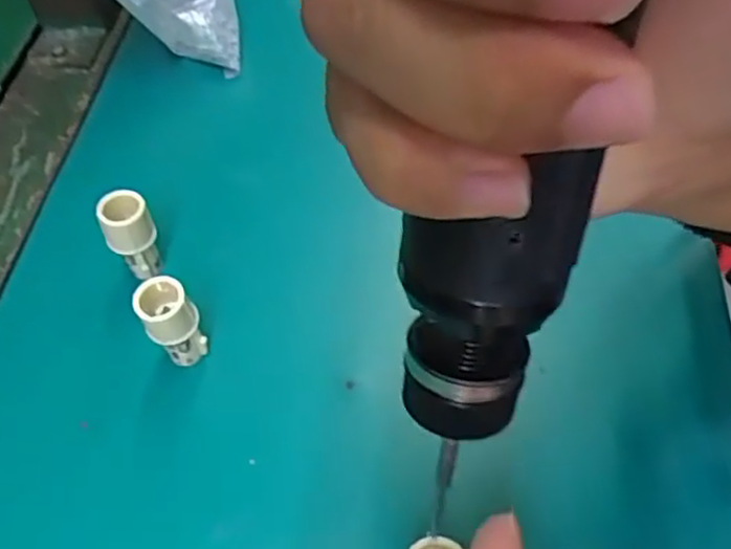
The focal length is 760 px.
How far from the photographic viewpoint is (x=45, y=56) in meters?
0.42

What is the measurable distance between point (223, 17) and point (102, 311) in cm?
18.2

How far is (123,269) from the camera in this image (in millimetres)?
331

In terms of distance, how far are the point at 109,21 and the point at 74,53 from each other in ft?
0.09

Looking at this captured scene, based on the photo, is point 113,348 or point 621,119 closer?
point 621,119

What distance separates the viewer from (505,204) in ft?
0.38

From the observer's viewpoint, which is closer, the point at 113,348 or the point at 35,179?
the point at 113,348

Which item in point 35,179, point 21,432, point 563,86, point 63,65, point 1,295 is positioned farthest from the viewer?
point 63,65

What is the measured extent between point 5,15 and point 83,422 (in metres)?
0.38

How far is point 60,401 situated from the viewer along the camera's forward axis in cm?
29.8

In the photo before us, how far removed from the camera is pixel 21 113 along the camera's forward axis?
40.1cm

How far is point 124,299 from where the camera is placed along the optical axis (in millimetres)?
325

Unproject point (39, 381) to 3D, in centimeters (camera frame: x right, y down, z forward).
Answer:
(-13.1, 4.3, 30.4)

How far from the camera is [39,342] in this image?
316 millimetres

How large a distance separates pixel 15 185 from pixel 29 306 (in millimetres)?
74

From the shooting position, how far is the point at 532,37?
98mm

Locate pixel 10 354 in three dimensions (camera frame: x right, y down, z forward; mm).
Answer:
(-146, 33, 312)

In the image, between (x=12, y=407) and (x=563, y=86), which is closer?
(x=563, y=86)

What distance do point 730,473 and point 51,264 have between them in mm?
286

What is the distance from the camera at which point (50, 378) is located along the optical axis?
12.01 inches

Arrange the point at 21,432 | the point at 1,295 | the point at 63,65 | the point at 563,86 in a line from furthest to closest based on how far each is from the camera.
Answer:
the point at 63,65 > the point at 1,295 > the point at 21,432 > the point at 563,86

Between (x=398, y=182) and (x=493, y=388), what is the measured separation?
0.06 metres

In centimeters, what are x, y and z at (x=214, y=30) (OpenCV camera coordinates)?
(-8.1, -13.1, 40.7)
